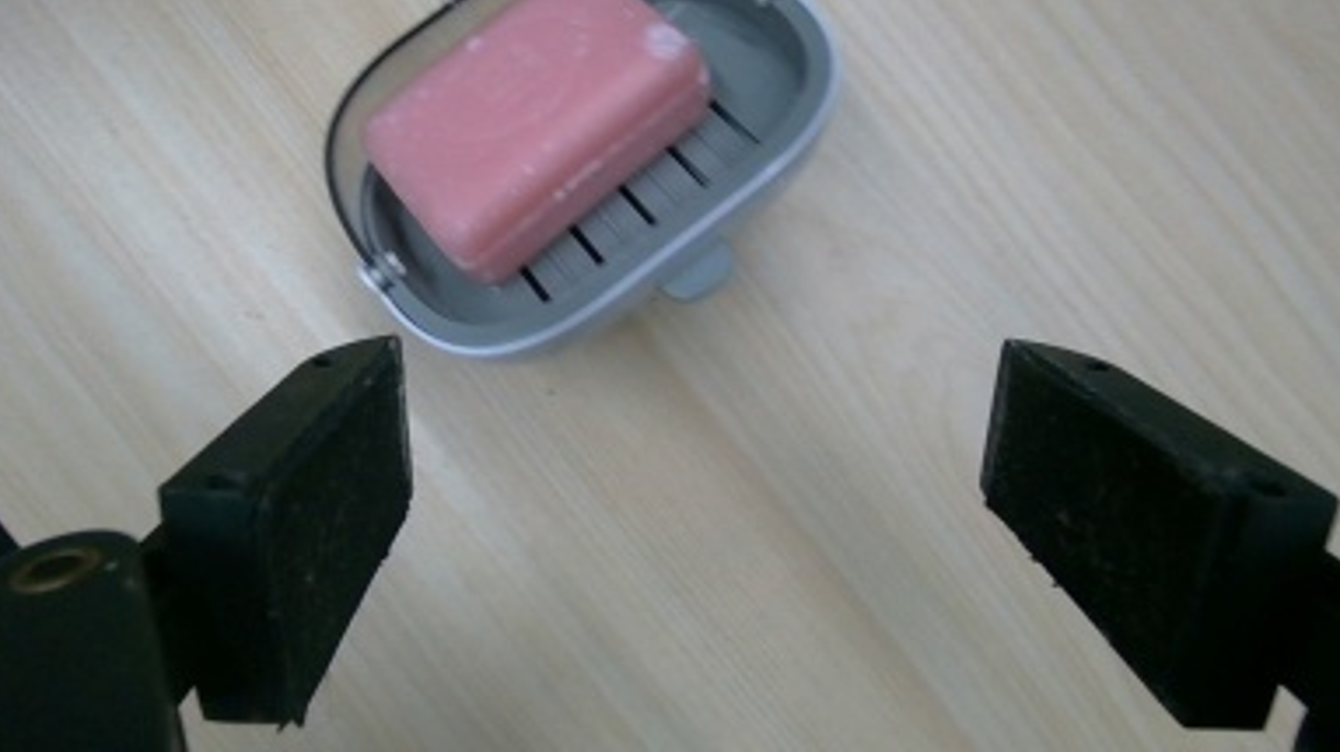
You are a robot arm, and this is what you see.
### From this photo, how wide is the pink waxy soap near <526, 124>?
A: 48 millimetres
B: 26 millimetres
A

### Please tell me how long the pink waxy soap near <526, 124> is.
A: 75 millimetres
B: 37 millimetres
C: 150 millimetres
A

